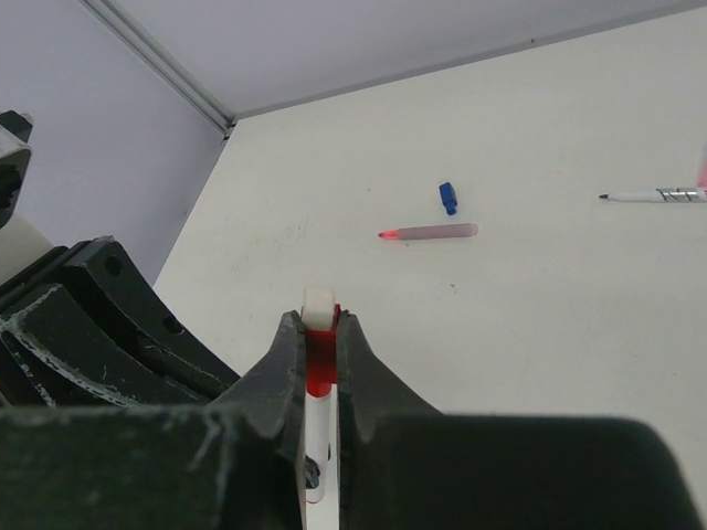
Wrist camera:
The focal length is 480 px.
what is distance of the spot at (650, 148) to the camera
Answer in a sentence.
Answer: The spot at (650, 148) has a depth from the camera of 40 cm.
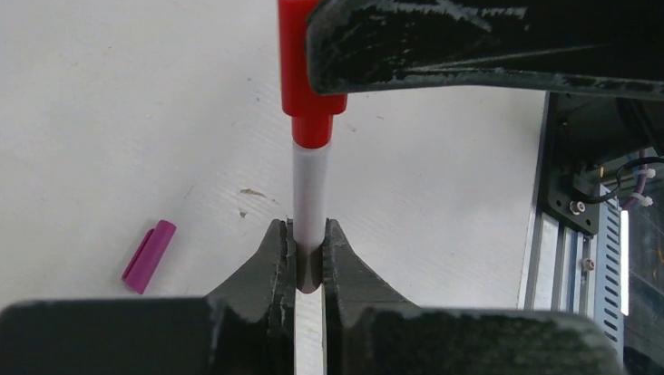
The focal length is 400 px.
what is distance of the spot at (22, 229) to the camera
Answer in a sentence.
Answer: The spot at (22, 229) has a depth from the camera of 20 cm.
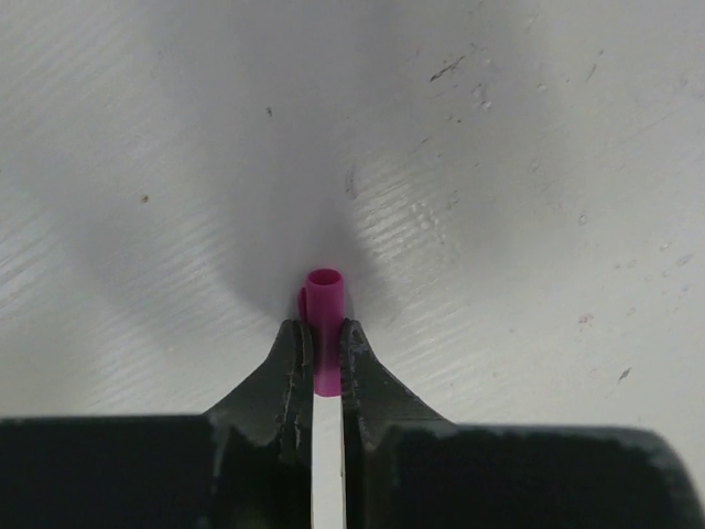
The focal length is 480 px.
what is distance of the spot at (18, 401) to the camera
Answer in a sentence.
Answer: The spot at (18, 401) has a depth from the camera of 15 cm.
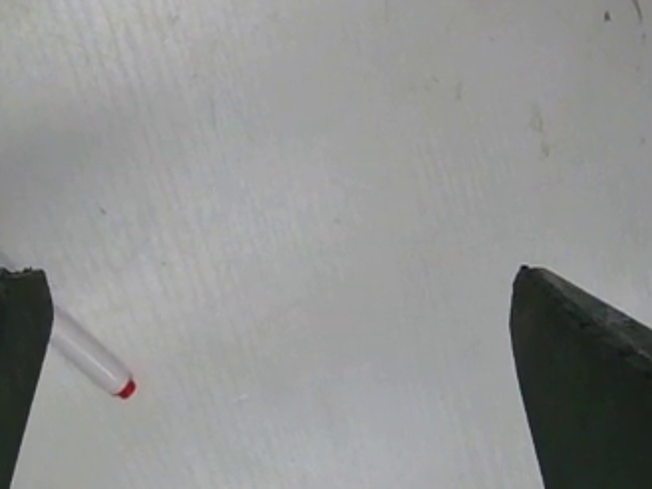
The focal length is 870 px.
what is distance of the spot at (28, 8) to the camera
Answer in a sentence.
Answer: The spot at (28, 8) has a depth from the camera of 25 cm.
